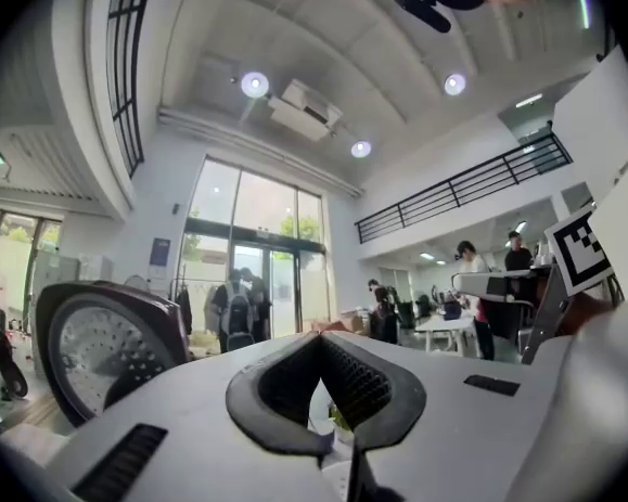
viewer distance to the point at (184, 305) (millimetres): 1966
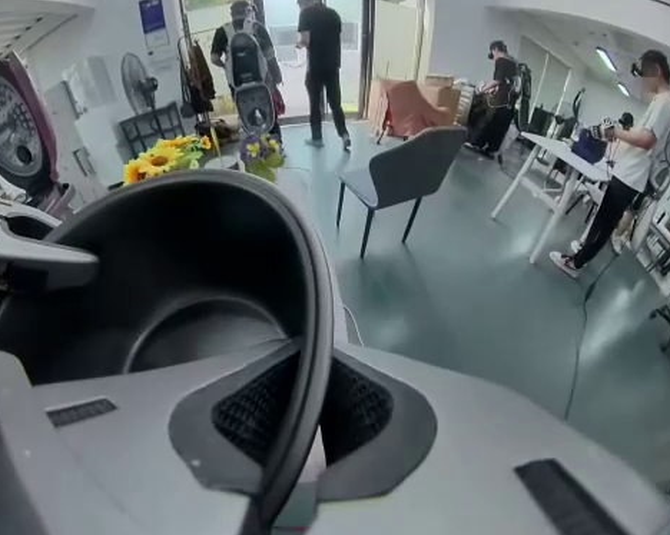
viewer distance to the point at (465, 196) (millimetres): 1793
